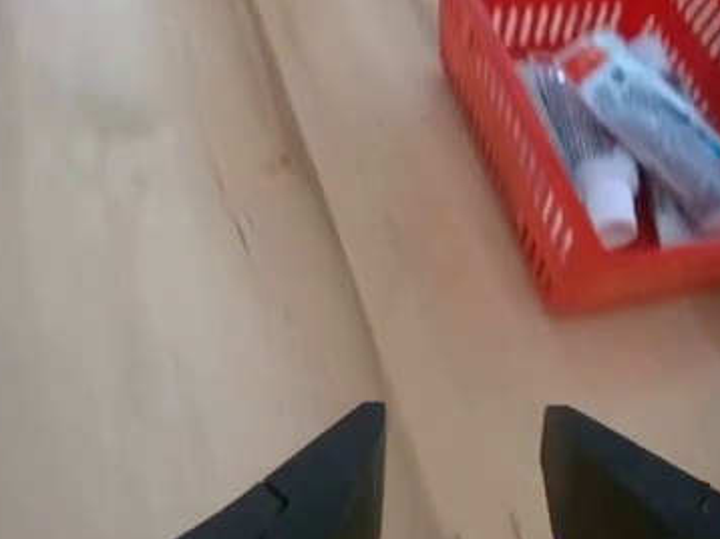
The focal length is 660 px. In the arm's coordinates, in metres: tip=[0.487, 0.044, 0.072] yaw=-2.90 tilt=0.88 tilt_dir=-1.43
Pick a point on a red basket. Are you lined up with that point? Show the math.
Red basket: at (712, 252)
Spot straight below the gripper: (417, 528)
Error right in the picture: about 0.076 m
Error up in the picture: about 0.065 m
Picture right, in the arm's axes = (cos(yaw), sin(yaw)) = (cos(-2.90), sin(-2.90)) = (-0.971, -0.239)
Picture up, in the arm's axes = (-sin(yaw), cos(yaw)) = (0.239, -0.971)
Move = error right * picture right + error up * picture up = 0.076 * (-0.971, -0.239) + 0.065 * (0.239, -0.971) = (-0.058, -0.081) m
Target = tip + move = (0.487, 0.044) + (-0.058, -0.081) = (0.429, -0.037) m
Distance to move = sqrt((-0.058)^2 + (-0.081)^2) = 0.100 m
Lined up (within 0.02 m)? 0.100 >= 0.02, so no
